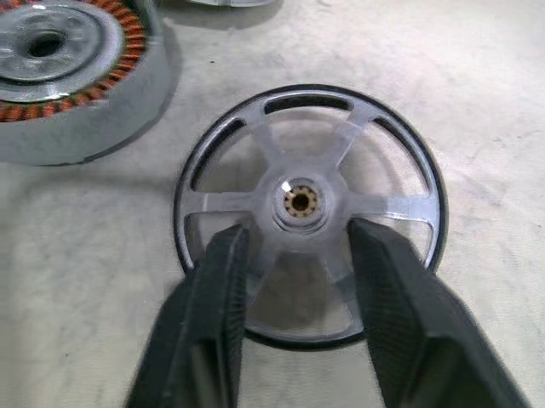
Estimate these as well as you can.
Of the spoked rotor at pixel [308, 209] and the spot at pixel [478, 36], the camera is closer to the spoked rotor at pixel [308, 209].
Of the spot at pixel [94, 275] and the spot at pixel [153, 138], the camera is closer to the spot at pixel [94, 275].
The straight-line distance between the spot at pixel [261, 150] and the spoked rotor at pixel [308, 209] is 2.6 cm.
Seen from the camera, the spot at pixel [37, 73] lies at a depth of 12.3 cm.
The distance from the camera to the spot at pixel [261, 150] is 11.2 cm.
